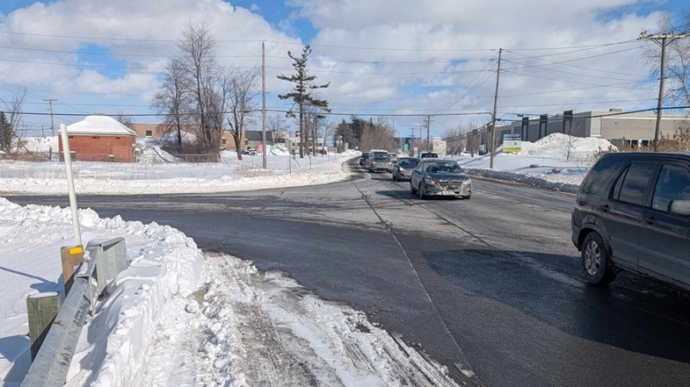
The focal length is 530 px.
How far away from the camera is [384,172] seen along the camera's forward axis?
45.2 metres

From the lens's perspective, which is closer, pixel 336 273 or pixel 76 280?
pixel 76 280

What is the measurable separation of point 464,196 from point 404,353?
15287mm

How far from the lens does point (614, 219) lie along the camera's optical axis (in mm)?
6520

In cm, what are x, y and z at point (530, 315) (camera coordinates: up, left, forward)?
(-139, -210, 588)

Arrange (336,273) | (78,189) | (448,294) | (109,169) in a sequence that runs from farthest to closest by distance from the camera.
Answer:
(109,169) > (78,189) > (336,273) > (448,294)

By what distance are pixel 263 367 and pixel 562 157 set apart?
63.2 metres

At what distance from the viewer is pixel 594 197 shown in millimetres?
7104

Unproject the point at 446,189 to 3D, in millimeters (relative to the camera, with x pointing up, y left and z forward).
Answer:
(127, -3728, 19291)

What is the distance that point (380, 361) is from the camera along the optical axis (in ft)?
15.2

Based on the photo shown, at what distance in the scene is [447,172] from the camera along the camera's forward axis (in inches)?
802

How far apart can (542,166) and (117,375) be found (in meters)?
46.9

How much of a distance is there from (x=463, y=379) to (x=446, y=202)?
1481 cm

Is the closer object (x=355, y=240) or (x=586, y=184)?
(x=586, y=184)

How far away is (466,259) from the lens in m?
8.92

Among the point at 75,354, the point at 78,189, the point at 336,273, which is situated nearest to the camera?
the point at 75,354

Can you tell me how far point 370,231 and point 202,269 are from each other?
4965mm

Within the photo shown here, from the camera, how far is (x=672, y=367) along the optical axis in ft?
14.5

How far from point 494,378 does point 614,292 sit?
3.31 m

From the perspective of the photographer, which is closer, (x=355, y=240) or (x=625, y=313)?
(x=625, y=313)

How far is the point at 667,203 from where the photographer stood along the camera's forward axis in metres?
5.59

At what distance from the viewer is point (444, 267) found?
27.4ft

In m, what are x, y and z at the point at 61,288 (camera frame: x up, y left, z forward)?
(-1.34, 4.00, 7.56)
